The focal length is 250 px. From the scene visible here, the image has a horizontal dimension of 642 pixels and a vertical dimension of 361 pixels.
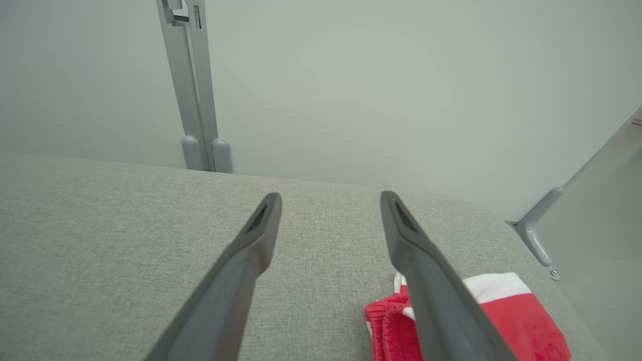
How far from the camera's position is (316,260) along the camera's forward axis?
0.787 feet

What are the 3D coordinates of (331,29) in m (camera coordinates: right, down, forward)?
(0.019, -0.270, 0.441)

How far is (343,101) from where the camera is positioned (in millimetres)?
531

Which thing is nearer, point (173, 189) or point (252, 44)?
point (173, 189)

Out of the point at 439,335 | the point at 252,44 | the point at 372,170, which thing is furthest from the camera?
the point at 372,170

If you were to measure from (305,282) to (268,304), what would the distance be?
0.036 meters

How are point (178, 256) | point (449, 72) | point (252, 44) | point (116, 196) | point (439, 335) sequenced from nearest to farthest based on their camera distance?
point (439, 335)
point (178, 256)
point (116, 196)
point (252, 44)
point (449, 72)

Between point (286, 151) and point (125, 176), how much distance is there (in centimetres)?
36.1

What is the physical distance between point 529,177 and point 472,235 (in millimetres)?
573

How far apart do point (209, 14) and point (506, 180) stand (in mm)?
839

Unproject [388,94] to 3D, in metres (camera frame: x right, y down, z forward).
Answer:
(0.146, -0.181, 0.526)

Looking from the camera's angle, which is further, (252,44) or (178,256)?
(252,44)

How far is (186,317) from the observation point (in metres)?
0.057

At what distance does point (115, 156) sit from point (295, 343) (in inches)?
25.41

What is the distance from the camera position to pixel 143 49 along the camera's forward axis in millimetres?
441

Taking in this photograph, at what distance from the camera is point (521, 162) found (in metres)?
0.671

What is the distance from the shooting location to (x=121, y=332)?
0.164 meters

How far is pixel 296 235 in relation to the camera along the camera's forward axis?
258mm

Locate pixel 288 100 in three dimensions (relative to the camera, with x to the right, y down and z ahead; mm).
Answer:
(-67, -168, 522)

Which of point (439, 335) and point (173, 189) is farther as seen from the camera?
point (173, 189)

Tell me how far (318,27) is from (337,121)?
19.1 centimetres

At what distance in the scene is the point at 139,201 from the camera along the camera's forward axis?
0.826 ft

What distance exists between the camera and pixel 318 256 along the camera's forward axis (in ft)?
0.796
